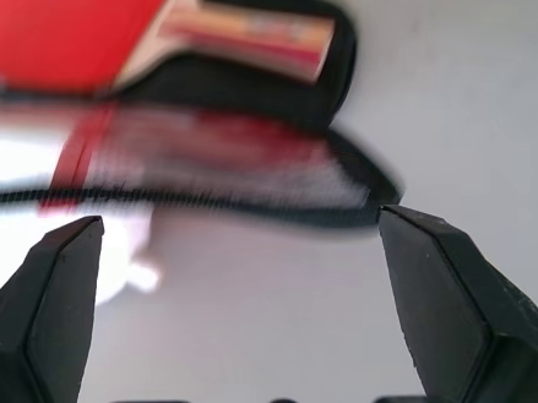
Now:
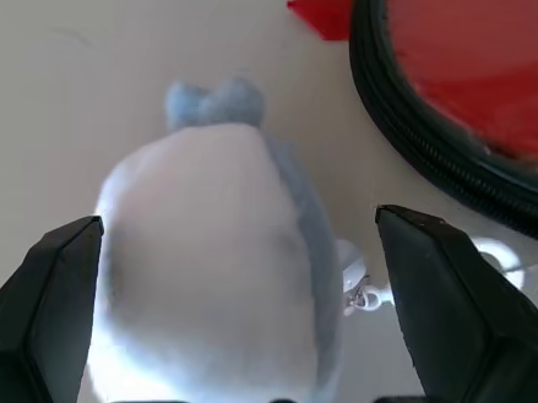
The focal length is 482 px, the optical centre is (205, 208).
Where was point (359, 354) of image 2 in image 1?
[203, 259]
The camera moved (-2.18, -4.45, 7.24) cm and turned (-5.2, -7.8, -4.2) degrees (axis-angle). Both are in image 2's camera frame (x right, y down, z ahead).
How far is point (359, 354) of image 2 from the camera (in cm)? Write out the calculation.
Match in image 1: (203, 259)
Lens distortion: small
Corrected for the turn = (203, 259) rotated by (5.2, 7.8, 4.2) degrees = (267, 217)
Disparity in y = 217 - 354 = -137 px
Pixels from centre = 217 - 208 = 9 px
Depth = (focal length * move down - pixels from centre * move ahead) / disparity = (482 * (-4.45) - 9 * 7.24) / (-137) = (-2144.9 - 65.16) / (-137) = -2210.06 / (-137) = 16.1 cm
